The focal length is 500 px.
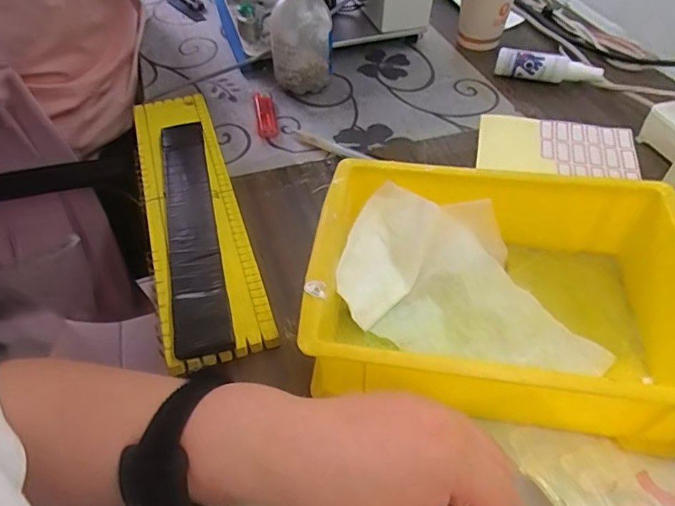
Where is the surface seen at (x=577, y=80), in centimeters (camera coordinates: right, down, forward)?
(27.2, -19.6, 59.0)

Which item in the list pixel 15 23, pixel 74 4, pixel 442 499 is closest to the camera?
pixel 442 499

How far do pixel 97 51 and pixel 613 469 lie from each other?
0.667m

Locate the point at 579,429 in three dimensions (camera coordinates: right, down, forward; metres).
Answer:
(0.151, 0.111, 0.325)

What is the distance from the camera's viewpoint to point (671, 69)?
59.6 cm

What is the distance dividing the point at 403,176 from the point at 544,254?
0.133 meters

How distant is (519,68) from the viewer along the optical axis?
59.6 cm

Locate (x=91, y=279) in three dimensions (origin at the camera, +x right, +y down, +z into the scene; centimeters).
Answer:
(-35.4, 3.8, 70.7)

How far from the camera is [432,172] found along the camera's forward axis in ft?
1.254

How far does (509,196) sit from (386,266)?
4.20 inches

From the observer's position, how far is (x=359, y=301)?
0.361 meters

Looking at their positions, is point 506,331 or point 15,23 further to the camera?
point 15,23

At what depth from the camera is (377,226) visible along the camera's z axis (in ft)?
1.254

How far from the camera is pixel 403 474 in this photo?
0.697 feet

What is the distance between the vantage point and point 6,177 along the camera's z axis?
22.36 inches

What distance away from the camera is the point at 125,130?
643 millimetres

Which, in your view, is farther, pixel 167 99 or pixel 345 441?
pixel 167 99

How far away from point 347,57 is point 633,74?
0.336 metres

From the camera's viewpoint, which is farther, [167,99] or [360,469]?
[167,99]

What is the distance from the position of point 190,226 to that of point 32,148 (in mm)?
273

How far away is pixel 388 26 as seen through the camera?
0.638 m

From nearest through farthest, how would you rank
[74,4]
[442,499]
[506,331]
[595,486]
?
[442,499] < [595,486] < [506,331] < [74,4]

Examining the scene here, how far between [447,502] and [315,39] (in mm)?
469
